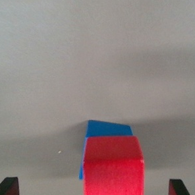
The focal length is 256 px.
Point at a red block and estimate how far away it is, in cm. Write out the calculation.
Pixel: (113, 184)
Opposite edges: (84, 175), (144, 174)
Size in the image = √((144 − 84)² + (175 − 174)²) = 60 px
Real size ≈ 4.8 cm
Depth = focal length × real size / size in the image = 256 × 4.8 / 60 = 20.5 cm
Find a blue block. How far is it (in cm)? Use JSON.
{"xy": [107, 129], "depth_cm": 27.7}
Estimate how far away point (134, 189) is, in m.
0.205
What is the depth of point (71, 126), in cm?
29.0
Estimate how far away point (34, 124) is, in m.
0.289
